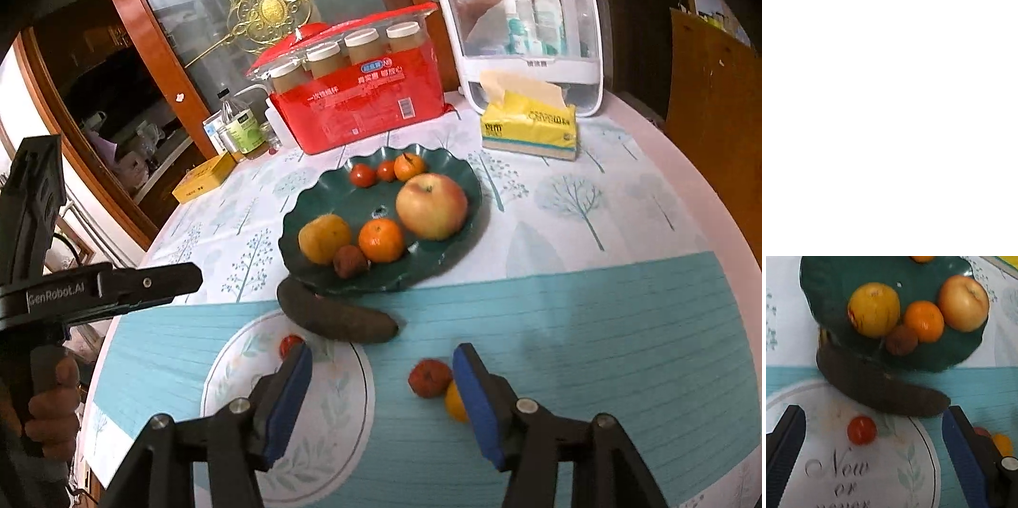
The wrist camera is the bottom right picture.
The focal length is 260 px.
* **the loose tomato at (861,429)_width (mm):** 26
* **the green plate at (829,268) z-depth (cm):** 29.9
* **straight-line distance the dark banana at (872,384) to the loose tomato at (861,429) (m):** 0.042
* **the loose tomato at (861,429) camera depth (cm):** 22.0
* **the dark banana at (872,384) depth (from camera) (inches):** 9.2
